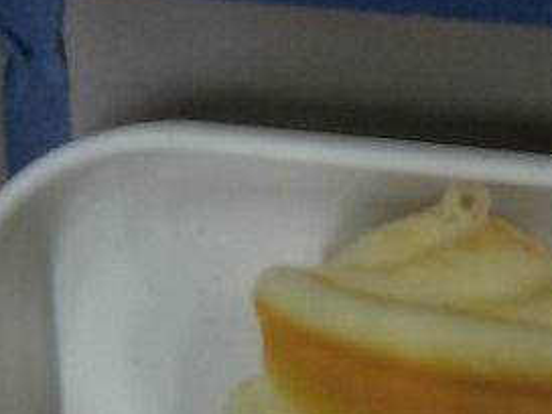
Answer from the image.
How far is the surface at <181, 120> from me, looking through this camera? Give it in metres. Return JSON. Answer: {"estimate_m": 0.143}
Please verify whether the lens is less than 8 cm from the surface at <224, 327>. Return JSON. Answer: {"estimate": false}
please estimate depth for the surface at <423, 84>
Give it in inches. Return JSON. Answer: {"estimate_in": 5.3}
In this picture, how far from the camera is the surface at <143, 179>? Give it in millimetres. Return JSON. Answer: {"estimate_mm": 143}
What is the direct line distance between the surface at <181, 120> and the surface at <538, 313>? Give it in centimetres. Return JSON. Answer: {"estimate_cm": 6.0}
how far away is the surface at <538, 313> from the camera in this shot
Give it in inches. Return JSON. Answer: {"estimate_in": 4.5}
